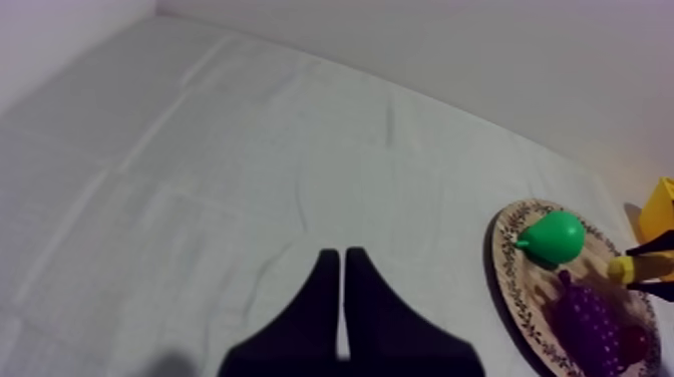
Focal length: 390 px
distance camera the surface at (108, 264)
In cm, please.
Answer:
About 29.1 centimetres
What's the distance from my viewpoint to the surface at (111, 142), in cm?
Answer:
About 38.3 centimetres
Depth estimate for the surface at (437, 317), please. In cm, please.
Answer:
About 33.9 centimetres
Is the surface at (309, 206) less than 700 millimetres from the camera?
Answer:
Yes
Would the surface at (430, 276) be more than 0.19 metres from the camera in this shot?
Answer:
Yes
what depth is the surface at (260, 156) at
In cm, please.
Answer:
About 43.1 centimetres
